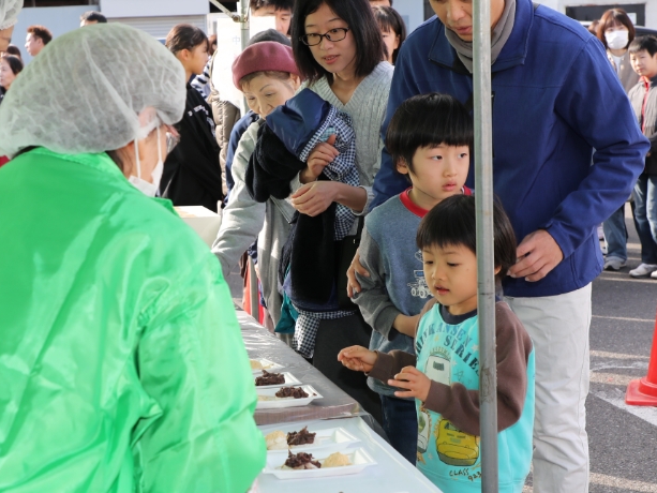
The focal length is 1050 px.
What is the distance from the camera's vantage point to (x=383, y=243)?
9.78 feet

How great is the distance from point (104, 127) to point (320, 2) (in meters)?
2.01

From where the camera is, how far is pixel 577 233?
2761 mm

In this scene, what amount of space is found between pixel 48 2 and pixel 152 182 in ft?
85.9

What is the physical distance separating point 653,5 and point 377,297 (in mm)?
26479

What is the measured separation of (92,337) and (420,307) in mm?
1668

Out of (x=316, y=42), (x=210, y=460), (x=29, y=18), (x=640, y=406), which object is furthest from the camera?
(x=29, y=18)

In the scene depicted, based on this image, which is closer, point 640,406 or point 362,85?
point 362,85

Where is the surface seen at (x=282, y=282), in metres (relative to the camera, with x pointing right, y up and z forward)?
(-0.17, -0.13, 3.86)

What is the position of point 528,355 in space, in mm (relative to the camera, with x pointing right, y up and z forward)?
(480, -261, 2563)

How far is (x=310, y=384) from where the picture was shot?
2.98 m

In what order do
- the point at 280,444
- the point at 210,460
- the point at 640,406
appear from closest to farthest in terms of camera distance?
the point at 210,460 → the point at 280,444 → the point at 640,406

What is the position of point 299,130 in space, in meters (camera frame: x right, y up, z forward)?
(-0.10, 0.39, 3.52)

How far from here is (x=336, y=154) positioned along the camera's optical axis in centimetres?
355

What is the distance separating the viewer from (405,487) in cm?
216

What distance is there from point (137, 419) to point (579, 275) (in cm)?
168

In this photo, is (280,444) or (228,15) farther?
(228,15)

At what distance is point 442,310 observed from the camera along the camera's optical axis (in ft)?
8.70

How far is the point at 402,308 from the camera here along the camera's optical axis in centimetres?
299

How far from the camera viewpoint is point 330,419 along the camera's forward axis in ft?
8.78

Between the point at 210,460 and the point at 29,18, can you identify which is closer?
the point at 210,460

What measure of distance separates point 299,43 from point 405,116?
0.86m

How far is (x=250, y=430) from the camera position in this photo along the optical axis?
1565mm
